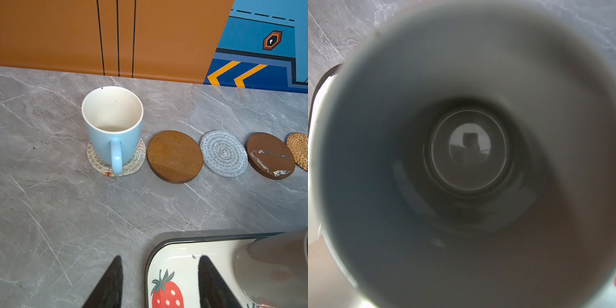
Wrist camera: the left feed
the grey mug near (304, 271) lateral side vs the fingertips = Right
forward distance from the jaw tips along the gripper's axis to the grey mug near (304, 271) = 4.9 cm
